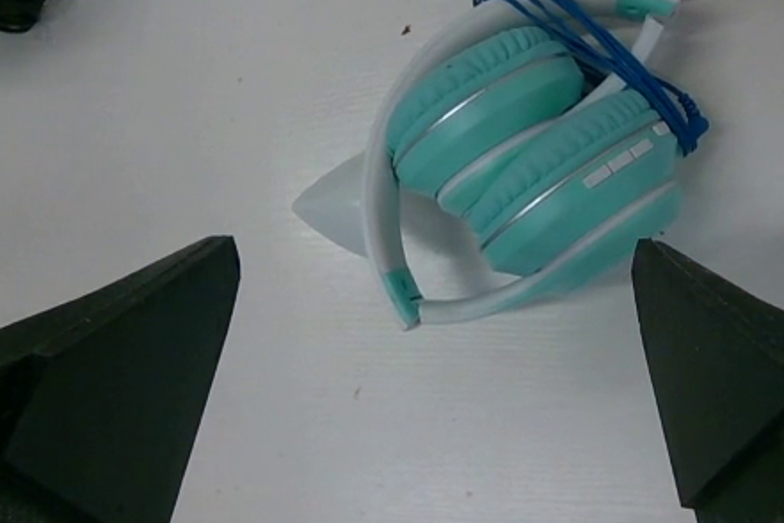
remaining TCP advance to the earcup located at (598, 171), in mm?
75 millimeters.
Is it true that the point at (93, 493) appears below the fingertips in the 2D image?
Yep.
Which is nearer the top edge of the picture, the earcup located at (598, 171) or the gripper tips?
The earcup located at (598, 171) is closer to the top edge than the gripper tips.
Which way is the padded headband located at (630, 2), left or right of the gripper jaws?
From what I can see, right.
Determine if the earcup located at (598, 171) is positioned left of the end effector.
Nope.
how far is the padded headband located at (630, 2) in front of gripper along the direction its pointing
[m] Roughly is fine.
Around 0.15 meters to go.
